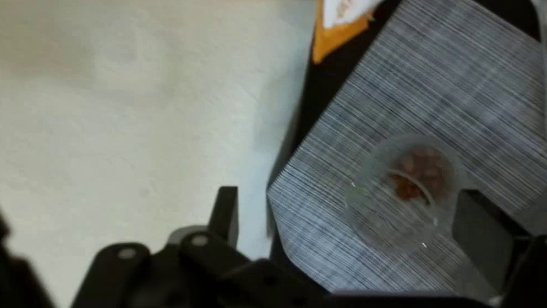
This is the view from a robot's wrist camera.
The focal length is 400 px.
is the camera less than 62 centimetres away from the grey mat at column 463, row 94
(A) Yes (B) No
(A) Yes
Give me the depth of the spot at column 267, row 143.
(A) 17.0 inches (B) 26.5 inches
(A) 17.0 inches
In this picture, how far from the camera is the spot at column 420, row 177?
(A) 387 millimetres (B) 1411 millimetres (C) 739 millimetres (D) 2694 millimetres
(A) 387 millimetres
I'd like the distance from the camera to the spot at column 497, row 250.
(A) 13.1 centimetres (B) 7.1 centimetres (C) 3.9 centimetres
(A) 13.1 centimetres
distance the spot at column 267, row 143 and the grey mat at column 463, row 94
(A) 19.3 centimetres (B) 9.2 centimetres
(A) 19.3 centimetres
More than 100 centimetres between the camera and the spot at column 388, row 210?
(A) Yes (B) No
(B) No
